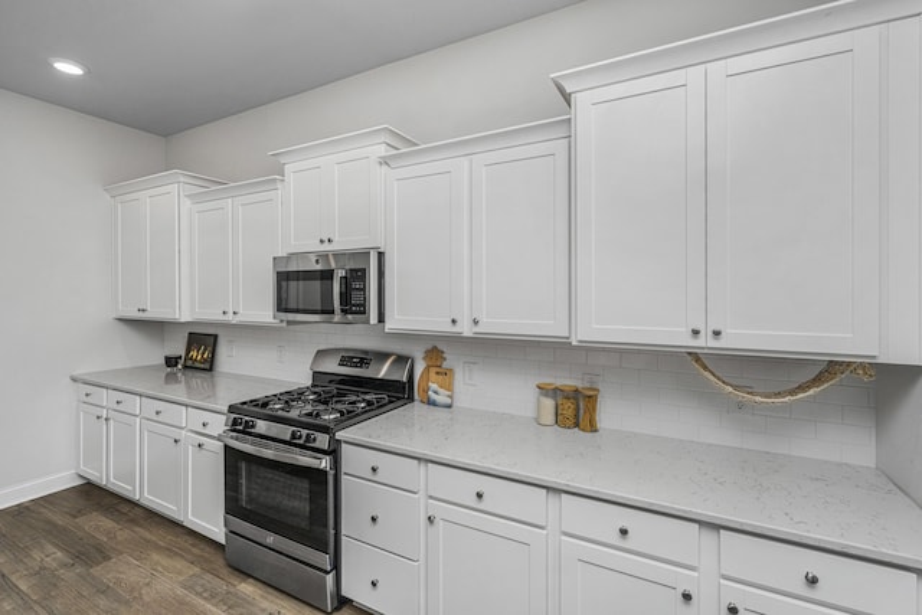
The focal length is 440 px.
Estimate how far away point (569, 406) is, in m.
2.115
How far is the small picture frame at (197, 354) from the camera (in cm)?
367.4
